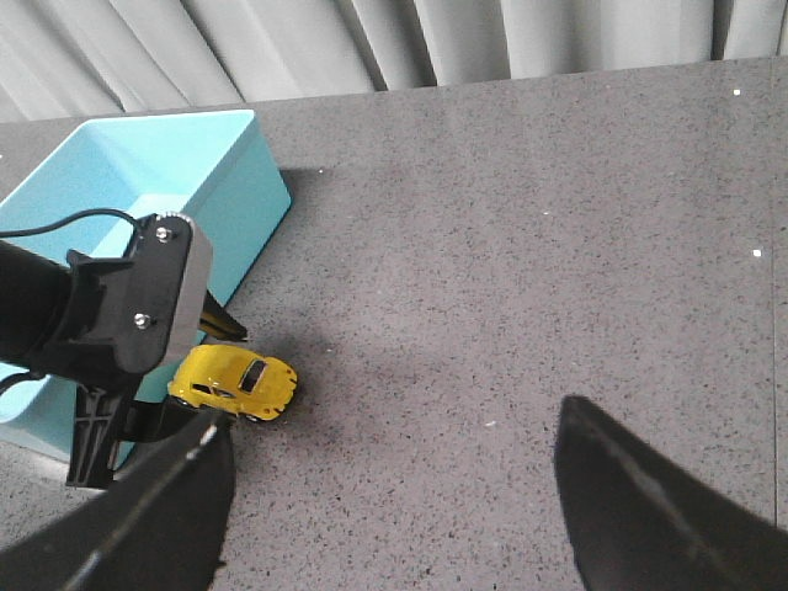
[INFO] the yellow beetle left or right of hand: left
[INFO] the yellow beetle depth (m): 0.428
